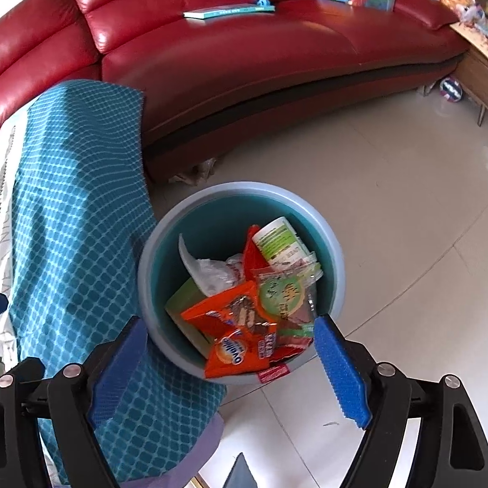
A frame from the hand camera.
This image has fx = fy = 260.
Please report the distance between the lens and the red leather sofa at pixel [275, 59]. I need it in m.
Looks like 0.501 metres.
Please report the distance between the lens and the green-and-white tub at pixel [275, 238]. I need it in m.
Looks like 0.297 metres.
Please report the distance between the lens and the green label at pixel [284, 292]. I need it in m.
Looks like 0.263 metres.
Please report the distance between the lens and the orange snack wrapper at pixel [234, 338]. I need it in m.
Looks like 0.231 metres.
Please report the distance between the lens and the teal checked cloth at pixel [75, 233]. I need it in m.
Looks like 0.232 metres.
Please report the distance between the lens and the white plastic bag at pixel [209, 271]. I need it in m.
Looks like 0.286 metres.
